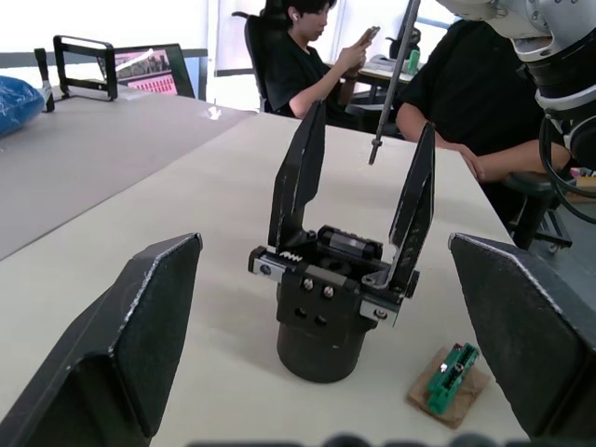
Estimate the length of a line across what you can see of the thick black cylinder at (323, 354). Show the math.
Physical span ≈ 4.3 cm
Opposite edges: (277, 351), (357, 357)
Span in the image = √((357 - 277)² + (357 - 351)²) = 80 px
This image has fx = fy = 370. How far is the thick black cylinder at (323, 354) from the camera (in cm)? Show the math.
Depth = focal length · physical span / span in the image = 370 · 4.3 / 80 = 19.9 cm
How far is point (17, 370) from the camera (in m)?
0.17
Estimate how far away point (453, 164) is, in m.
0.62
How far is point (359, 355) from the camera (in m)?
0.21
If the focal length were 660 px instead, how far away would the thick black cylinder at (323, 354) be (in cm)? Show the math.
Depth = focal length · physical span / span in the image = 660 · 4.3 / 80 = 35.5 cm
